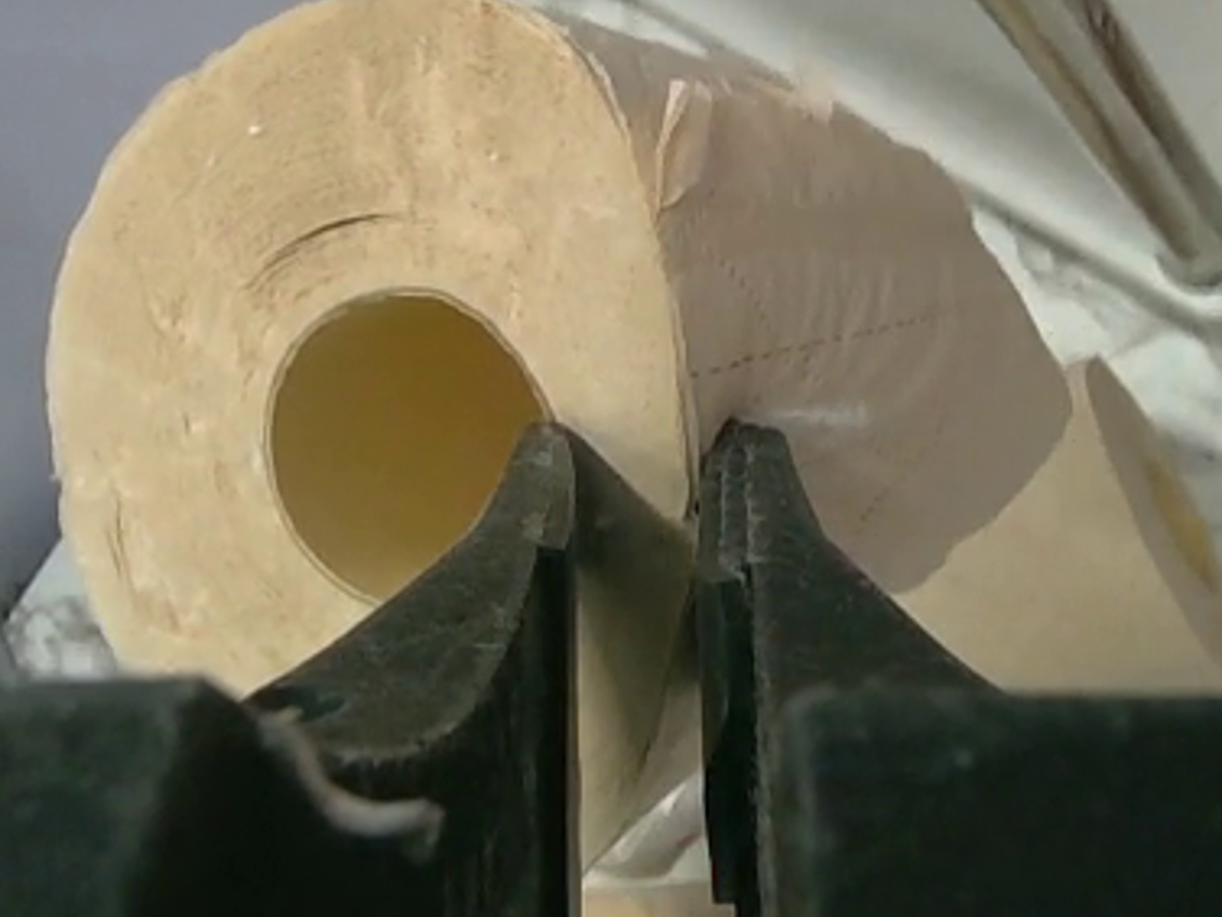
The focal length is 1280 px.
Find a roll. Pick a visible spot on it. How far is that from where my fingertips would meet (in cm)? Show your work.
Where the fingertips would meet: pixel (659, 446), depth ≈ 14.9 cm
Roll: pixel (440, 216), depth ≈ 14.6 cm
Ahead = object depth - fingertip depth = 14.6 - 14.9 = -0.3 cm
Right of the fingertips ≈ -2.5 cm
Down from the fingertips ≈ -2.6 cm
Straight-line distance = √(ahead² + right² + down²) = √((-0.3)² + (-2.5)² + (-2.6)²) = 3.6 cm
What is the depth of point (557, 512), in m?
0.112
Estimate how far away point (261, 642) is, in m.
0.167
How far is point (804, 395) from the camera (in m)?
0.154
